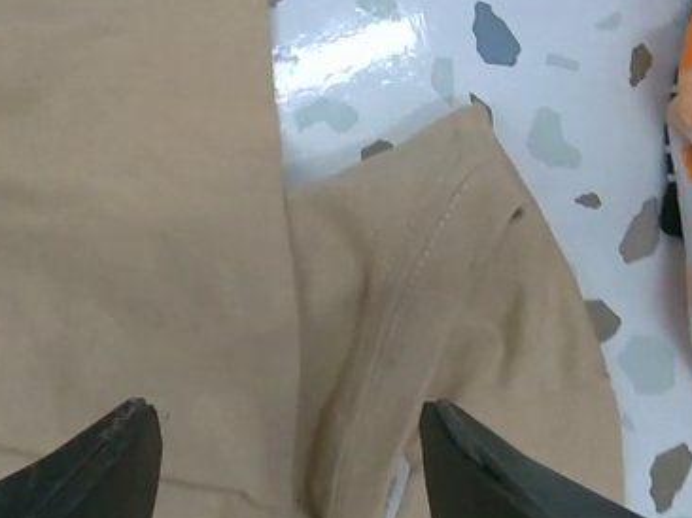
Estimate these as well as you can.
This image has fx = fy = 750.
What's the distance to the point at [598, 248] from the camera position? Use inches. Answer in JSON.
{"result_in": 10.1}
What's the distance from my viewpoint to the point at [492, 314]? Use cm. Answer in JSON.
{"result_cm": 25.3}
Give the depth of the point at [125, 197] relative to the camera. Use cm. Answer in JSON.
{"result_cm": 23.3}
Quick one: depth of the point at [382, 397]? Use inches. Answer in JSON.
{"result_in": 9.9}
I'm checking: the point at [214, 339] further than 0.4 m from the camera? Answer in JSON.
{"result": false}
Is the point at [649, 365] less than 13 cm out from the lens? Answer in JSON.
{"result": false}
